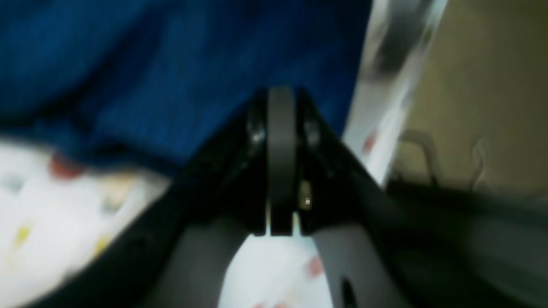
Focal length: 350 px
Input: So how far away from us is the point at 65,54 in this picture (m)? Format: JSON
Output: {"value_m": 0.135}
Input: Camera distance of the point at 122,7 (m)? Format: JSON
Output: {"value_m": 0.137}
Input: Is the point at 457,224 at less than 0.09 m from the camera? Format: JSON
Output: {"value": false}
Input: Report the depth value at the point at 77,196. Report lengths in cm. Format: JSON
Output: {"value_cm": 14.8}
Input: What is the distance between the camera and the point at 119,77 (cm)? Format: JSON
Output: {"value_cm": 14.2}
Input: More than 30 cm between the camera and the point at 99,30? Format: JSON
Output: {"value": false}
